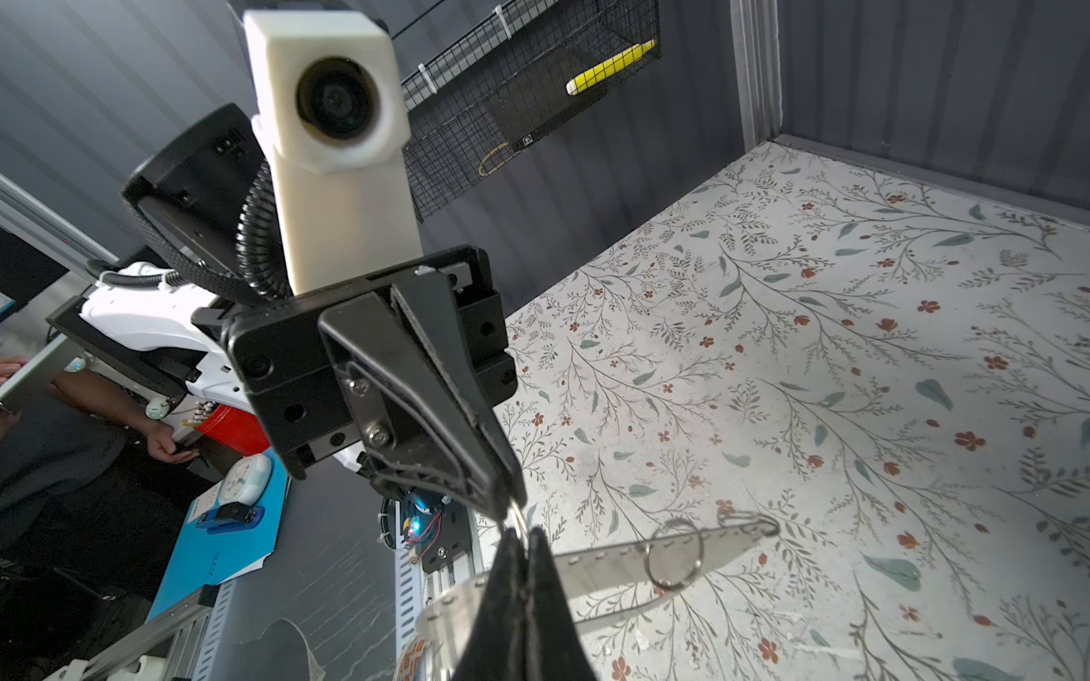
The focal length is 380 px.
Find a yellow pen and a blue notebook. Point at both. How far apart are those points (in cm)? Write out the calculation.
Yellow pen: at (592, 76), depth ≈ 45.7 cm
Blue notebook: at (210, 559), depth ≈ 70.8 cm
Difference across the image ≈ 95.1 cm
Depth difference = 70.8 − 45.7 = 25.1 cm
Straight-line distance = √(difference across the image² + depth difference²) = √(95.1² + 25.1²) = 98.4 cm
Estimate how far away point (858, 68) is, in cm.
53.0
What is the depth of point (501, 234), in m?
0.719
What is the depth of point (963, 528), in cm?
29.3
